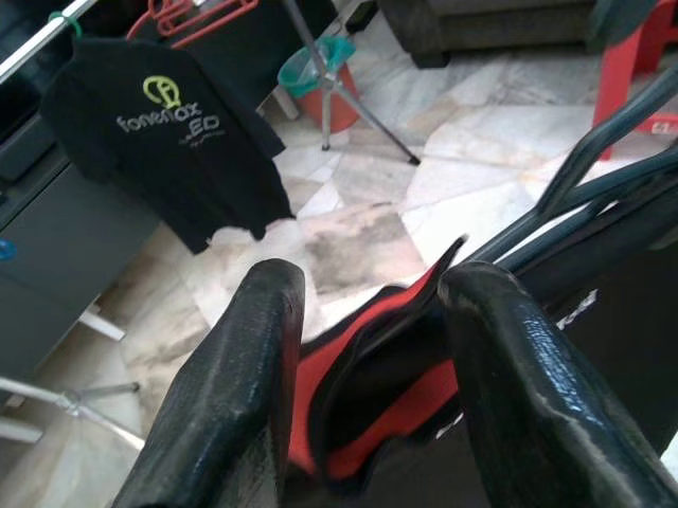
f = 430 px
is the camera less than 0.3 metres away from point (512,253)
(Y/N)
Y.
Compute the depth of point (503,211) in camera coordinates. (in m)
Roughly 1.065 metres.
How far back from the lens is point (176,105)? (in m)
Roughly 0.896 metres.
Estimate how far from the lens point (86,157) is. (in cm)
Roughly 92.9 centimetres.
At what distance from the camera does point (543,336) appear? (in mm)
Roughly 65 millimetres.
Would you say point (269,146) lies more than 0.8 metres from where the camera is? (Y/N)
Y.
